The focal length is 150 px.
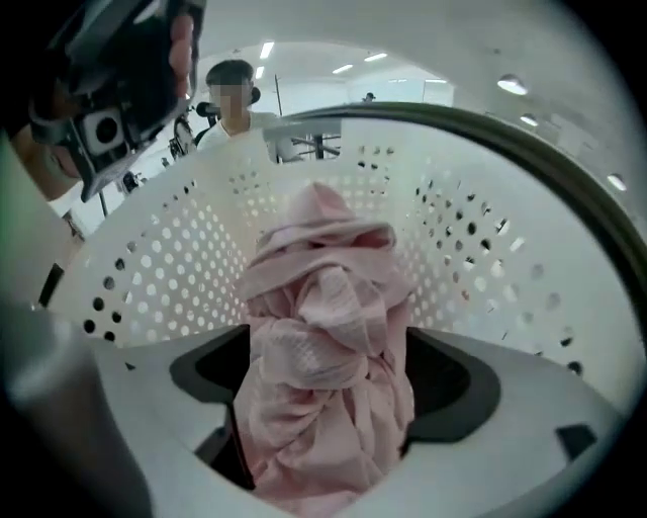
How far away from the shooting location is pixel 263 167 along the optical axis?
158 millimetres

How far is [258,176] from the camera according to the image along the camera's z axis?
166mm

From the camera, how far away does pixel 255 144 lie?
137 millimetres

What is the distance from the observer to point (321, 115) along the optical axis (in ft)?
2.093

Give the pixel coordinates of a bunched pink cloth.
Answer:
(321, 294)

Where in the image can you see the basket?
[153, 274]

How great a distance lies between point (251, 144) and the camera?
13.7 centimetres
